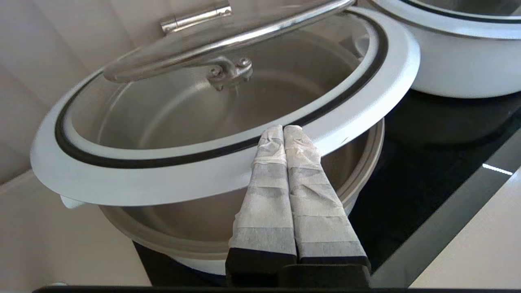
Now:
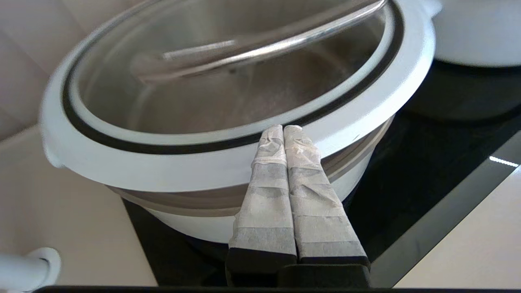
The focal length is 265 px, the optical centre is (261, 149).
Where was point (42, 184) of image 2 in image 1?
[51, 220]
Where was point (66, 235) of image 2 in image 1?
[76, 269]
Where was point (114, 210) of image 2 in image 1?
[122, 243]
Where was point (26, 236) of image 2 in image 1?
[37, 272]
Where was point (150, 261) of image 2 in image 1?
out of view
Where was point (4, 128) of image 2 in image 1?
[14, 165]
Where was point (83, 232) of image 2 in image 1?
[92, 266]
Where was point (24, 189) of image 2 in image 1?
[34, 224]
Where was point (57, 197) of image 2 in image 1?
[66, 232]
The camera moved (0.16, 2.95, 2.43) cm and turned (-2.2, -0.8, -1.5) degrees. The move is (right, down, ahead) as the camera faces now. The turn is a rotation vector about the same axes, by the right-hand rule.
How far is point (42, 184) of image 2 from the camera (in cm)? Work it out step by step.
In image 1: (51, 220)
Lens distortion: small
With the camera's turn undone = (51, 220) rotated by (2.2, 0.8, 1.5) degrees = (57, 203)
Parallax in y = 203 − 184 = 19 px
Pixels from centre = 203 − 149 = 54 px
Depth = (focal length × move down − pixels from centre × move ahead) ÷ parallax = (265 × 2.95 − 54 × 2.43) ÷ 19 = (781.75 − 131.22) ÷ 19 = 650.53 ÷ 19 = 34.2 cm
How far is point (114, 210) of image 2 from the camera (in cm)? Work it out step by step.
In image 1: (122, 243)
Lens distortion: small
With the camera's turn undone = (122, 243) rotated by (2.2, 0.8, 1.5) degrees = (126, 228)
Parallax in y = 228 − 210 = 18 px
Pixels from centre = 228 − 149 = 79 px
Depth = (focal length × move down − pixels from centre × move ahead) ÷ parallax = (265 × 2.95 − 79 × 2.43) ÷ 18 = (781.75 − 191.97) ÷ 18 = 589.78 ÷ 18 = 32.8 cm
